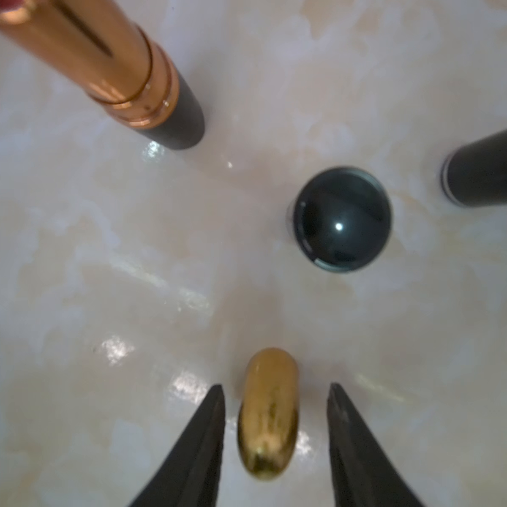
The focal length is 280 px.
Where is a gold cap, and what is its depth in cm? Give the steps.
Location: (268, 421)
Edge pixels: (239, 412), (298, 415)
Size in pixels = sqrt((298 - 239)**2 + (415 - 412)**2) = 59 px
Actual size ~ 1.6 cm
Depth = focal length * actual size / size in pixels = 280 * 1.6 / 59 = 7.6 cm
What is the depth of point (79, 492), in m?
0.11
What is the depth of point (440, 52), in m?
0.10
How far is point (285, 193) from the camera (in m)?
0.10
